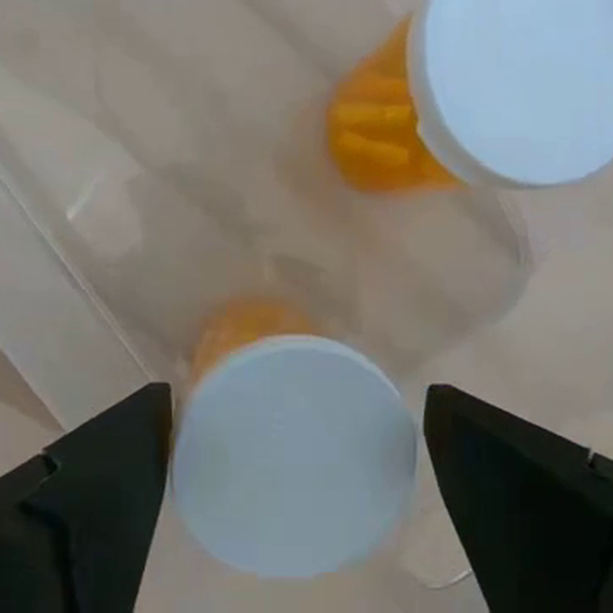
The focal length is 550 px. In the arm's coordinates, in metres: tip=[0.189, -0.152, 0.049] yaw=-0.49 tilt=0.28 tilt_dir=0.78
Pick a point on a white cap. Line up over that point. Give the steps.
White cap: pixel (292, 452)
Where the gripper would land: (307, 405)
Gap right in the image ≈ -0.005 m
Gap up in the image ≈ -0.005 m
Image right, in the arm's axes = (cos(yaw), sin(yaw)) = (cos(-0.49), sin(-0.49)) = (0.882, -0.471)
Image up, in the arm's axes = (-sin(yaw), cos(yaw)) = (0.471, 0.882)
Move = gap right × image right + gap up × image up = -0.005 × (0.882, -0.471) + (-0.005) × (0.471, 0.882) = (-0.007, -0.002) m
Target = tip + move = (0.189, -0.152) + (-0.007, -0.002) = (0.182, -0.154) m
Length of the move = √((-0.007)² + (-0.002)²) = 0.007 m
Lined up to begin with (within 0.02 m)? 0.007 < 0.02, so yes
